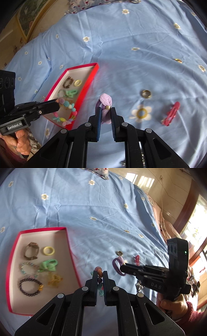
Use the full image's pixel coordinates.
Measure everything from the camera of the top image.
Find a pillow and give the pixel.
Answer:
[90,5]

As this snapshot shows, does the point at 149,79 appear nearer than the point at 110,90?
Yes

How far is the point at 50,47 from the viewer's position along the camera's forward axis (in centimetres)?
58.4

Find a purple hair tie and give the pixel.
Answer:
[105,102]

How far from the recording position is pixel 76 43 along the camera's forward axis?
1.578 feet

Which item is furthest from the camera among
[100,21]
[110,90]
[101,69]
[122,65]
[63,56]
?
[63,56]

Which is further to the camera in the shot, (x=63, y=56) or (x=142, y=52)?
(x=63, y=56)

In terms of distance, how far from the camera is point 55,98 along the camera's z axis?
1.038 feet

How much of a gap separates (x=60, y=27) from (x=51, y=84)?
0.489 metres

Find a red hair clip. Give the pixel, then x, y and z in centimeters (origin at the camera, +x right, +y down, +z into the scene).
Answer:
(171,114), at (13.4, 5.1, 11.3)

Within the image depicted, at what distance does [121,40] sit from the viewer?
38.8 centimetres

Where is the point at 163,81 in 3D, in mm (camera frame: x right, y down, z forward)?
(159, -18, 172)

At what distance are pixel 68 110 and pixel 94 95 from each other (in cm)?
10.4

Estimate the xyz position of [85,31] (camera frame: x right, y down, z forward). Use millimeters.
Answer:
(-137, -393, 429)

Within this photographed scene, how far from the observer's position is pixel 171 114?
0.113m

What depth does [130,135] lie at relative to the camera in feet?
0.199

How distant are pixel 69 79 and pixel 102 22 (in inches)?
16.51

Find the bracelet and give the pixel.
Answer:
(67, 111)

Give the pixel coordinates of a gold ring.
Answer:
(146, 94)

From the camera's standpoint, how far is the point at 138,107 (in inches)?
6.63

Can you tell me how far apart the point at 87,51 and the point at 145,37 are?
0.367 metres

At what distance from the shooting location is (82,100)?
0.244 metres
